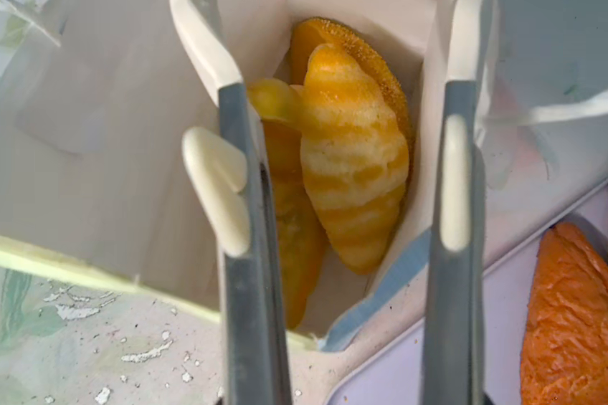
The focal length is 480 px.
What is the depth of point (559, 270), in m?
0.360
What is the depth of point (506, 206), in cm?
41.0
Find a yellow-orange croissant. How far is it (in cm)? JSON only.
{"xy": [355, 151], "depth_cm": 26.7}
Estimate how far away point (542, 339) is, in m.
0.344
